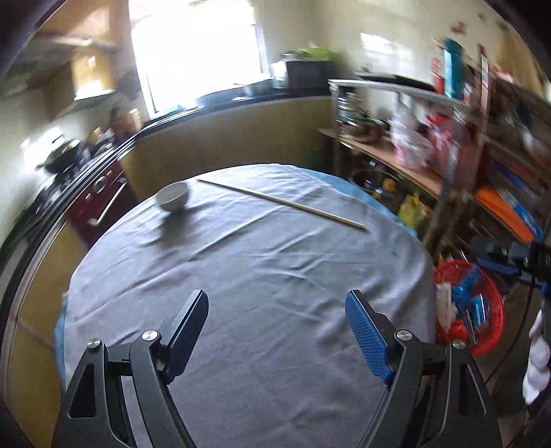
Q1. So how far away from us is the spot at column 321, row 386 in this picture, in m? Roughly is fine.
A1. 0.21 meters

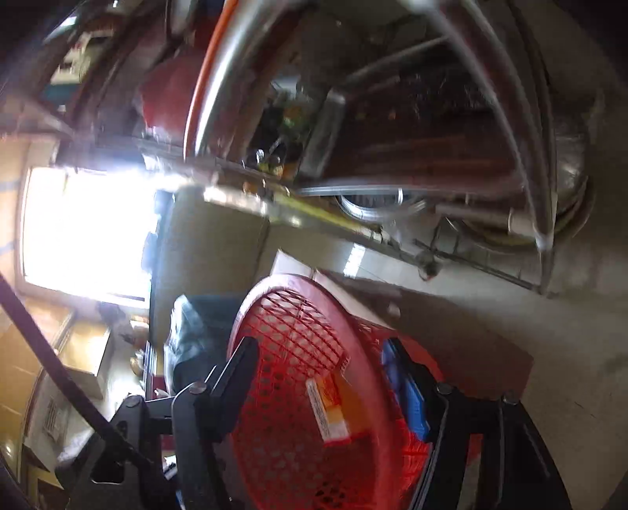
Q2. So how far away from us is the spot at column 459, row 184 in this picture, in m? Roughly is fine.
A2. 0.14 meters

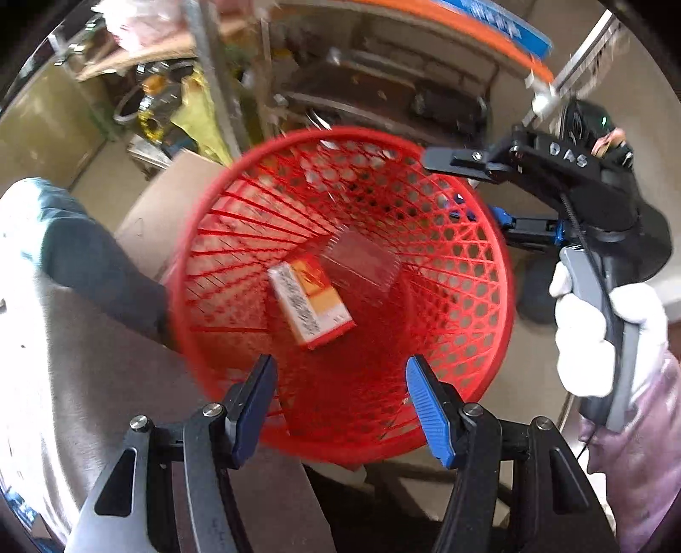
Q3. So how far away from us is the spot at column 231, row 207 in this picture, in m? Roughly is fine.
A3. 0.19 meters

